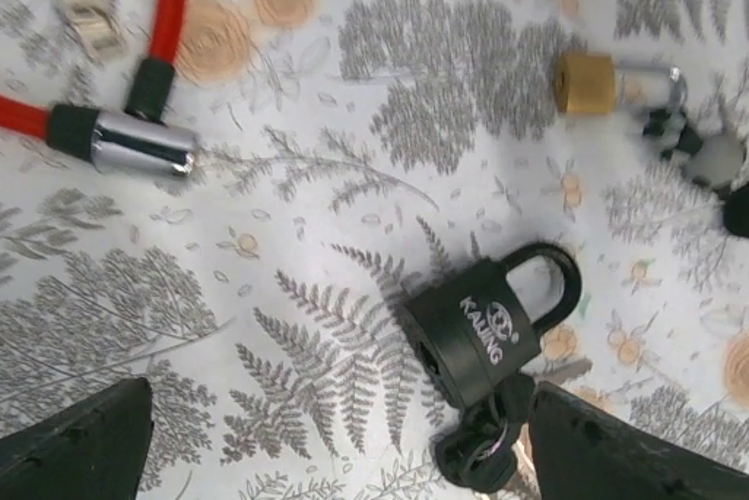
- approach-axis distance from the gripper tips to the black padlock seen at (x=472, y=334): 8.9 centimetres.
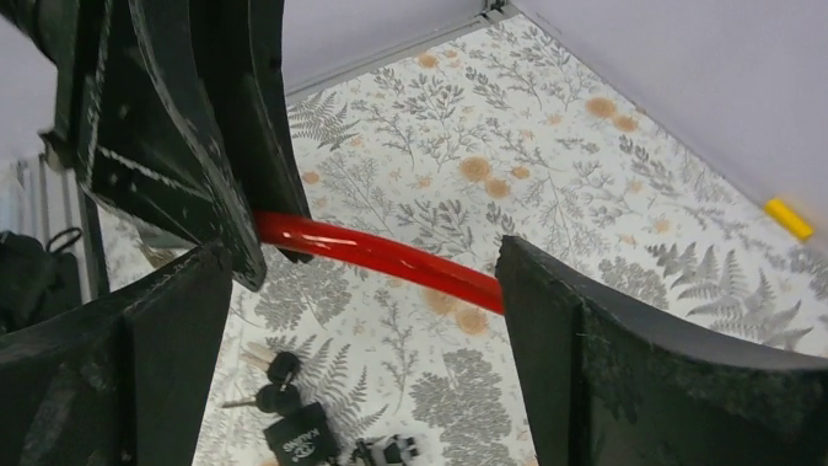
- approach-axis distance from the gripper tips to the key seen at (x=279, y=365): 11.6 centimetres.
